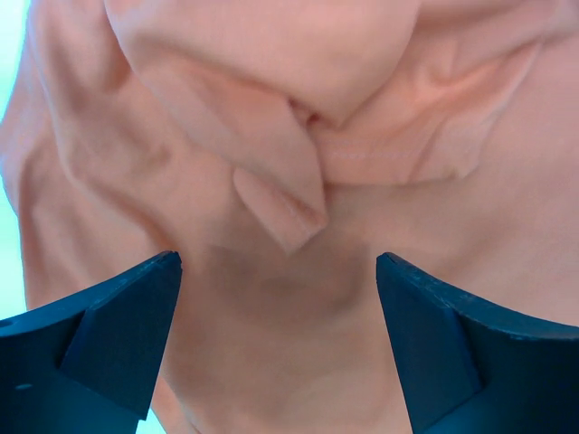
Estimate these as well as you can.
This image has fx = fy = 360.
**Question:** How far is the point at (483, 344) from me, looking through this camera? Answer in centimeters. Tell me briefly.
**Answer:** The point at (483, 344) is at a depth of 6.8 cm.

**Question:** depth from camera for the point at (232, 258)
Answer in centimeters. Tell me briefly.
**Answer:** The distance between the lens and the point at (232, 258) is 17.6 cm.

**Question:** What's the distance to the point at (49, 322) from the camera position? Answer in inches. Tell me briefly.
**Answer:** In camera coordinates, the point at (49, 322) has a depth of 3.0 in.

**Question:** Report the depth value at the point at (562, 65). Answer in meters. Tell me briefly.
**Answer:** The point at (562, 65) is at a depth of 0.137 m.

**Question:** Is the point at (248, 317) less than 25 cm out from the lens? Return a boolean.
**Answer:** True

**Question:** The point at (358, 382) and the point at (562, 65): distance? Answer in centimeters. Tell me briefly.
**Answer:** The estimated distance from the point at (562, 65) to the point at (358, 382) is 16.8 cm.

